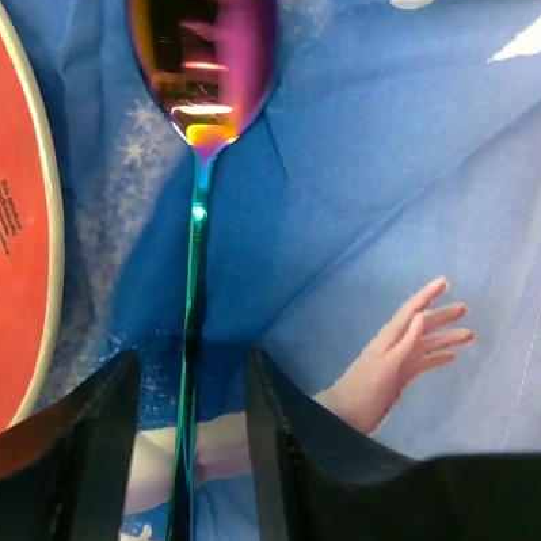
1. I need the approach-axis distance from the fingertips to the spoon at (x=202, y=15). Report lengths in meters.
0.048 meters.
